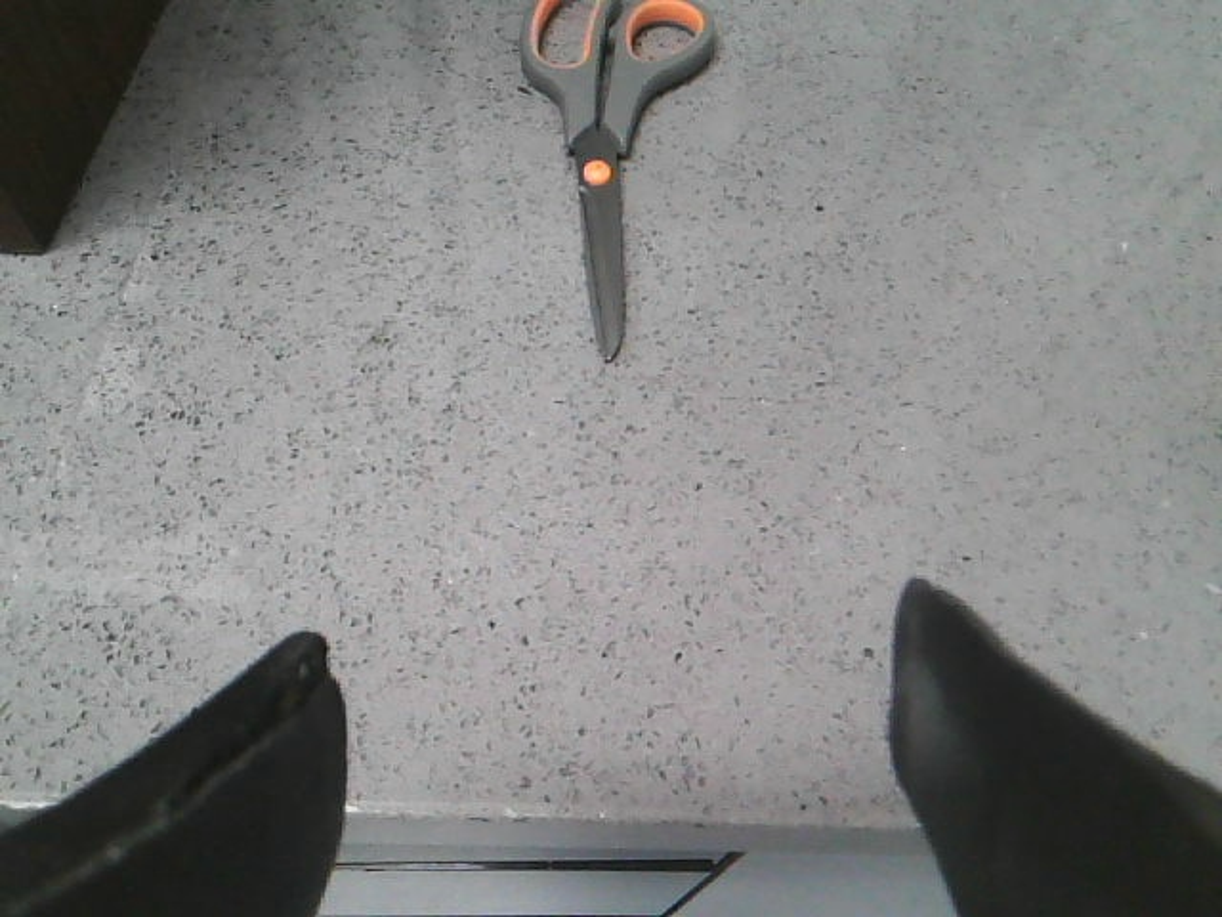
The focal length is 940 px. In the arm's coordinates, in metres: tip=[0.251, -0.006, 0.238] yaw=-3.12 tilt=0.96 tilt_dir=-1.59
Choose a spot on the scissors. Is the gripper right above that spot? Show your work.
Scissors: at (604, 90)
Going straight down, the gripper lands at: (602, 882)
Gap right in the image ≈ 0.003 m
Gap up in the image ≈ 0.281 m
Image right, in the arm's axes = (cos(yaw), sin(yaw)) = (cos(-3.12), sin(-3.12)) = (-1.000, -0.022)
Image up, in the arm's axes = (-sin(yaw), cos(yaw)) = (0.022, -1.000)
Move = gap right · image right + gap up · image up = 0.003 · (-1.000, -0.022) + 0.281 · (0.022, -1.000) = (0.003, -0.281) m
New position = tip + move = (0.251, -0.006) + (0.003, -0.281) = (0.254, -0.287) m
Distance to move = √(0.003² + (-0.281)²) = 0.281 m
Lined up (within 0.02 m)? 0.281 ≥ 0.02, so no
